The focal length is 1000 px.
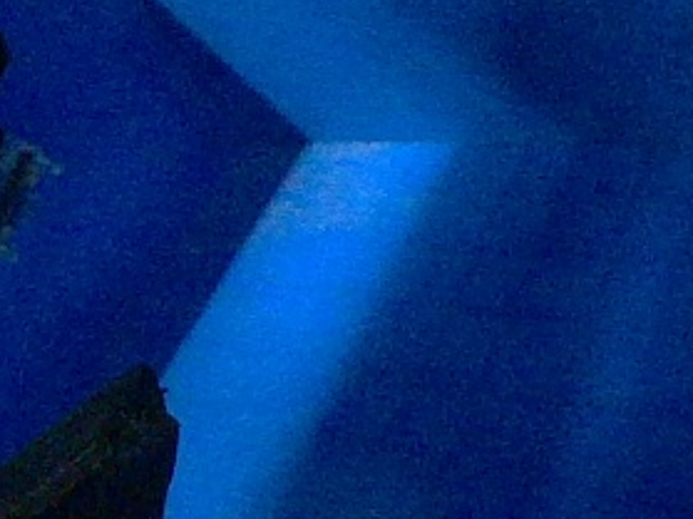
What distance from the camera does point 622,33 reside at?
354 mm

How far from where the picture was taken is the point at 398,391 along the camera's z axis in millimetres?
393

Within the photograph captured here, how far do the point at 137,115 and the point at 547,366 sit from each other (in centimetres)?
24.9

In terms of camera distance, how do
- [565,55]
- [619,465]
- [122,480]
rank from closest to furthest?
[122,480]
[619,465]
[565,55]

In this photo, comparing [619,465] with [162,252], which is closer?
[619,465]

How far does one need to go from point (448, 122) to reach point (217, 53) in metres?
0.124

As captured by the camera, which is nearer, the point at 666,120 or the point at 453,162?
the point at 666,120

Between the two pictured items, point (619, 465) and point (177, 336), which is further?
point (177, 336)

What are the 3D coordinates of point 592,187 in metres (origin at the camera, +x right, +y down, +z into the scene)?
(0.101, -0.030, 0.400)

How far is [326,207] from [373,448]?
14.1cm

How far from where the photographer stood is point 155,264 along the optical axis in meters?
0.516

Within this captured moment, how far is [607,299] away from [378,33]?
152mm

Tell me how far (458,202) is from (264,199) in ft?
0.384

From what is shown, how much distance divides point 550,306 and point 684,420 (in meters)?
0.075

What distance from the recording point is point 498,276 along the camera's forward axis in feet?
1.314

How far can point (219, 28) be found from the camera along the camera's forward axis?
47.9cm

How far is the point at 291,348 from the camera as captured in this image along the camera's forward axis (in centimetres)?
44.0

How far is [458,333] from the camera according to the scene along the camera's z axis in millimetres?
394

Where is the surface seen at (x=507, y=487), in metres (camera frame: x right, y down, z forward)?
(0.055, 0.078, 0.343)

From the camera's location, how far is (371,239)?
0.455 m

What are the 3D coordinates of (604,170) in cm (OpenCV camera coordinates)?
(10.6, -3.7, 40.2)

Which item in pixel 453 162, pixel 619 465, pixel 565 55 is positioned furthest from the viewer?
pixel 453 162

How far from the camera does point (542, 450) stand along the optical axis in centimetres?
34.4
